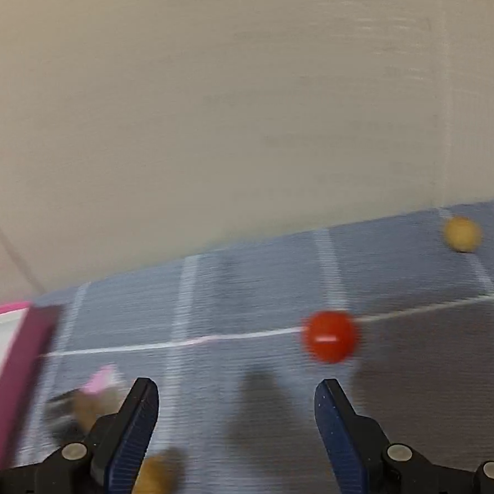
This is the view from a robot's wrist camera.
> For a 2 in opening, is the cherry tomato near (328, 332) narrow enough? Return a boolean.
True
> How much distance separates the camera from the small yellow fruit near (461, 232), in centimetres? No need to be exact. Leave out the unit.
19
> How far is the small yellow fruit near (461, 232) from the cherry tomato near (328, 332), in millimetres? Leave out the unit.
124
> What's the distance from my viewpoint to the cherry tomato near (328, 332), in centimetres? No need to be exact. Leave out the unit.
16
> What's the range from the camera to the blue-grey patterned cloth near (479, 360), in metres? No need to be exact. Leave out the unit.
0.15
